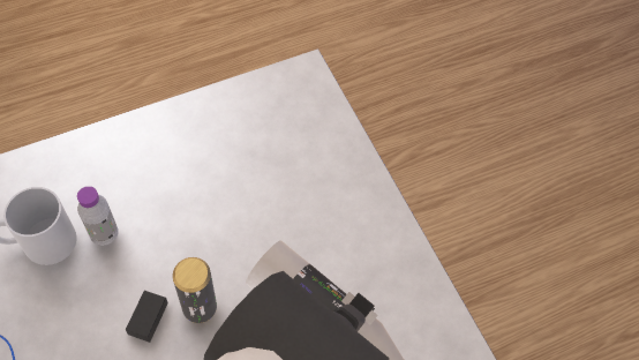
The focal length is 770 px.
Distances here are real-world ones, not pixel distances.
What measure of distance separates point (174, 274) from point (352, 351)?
60.5cm

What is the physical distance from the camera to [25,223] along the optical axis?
1220 millimetres

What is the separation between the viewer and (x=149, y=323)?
1.151 m

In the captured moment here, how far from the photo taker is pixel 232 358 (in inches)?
19.77

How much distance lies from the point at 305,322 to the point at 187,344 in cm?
68.9

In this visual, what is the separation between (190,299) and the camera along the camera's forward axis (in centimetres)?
109.0

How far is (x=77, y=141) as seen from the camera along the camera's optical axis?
1.329 m

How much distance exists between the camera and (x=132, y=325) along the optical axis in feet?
3.765

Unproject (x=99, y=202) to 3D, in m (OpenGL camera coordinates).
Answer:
(-0.328, -0.034, -1.152)

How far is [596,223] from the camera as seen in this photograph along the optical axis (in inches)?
82.34

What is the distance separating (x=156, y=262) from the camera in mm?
1226

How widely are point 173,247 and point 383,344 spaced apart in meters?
0.543

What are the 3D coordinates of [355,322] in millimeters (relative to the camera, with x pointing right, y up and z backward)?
(31, -121, -664)

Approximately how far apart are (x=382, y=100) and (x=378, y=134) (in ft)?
0.387

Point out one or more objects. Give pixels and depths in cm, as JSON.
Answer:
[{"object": "can", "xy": [195, 290], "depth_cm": 106.7}, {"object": "bottle", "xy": [96, 216], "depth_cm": 115.6}, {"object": "mug", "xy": [34, 219], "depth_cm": 123.3}]
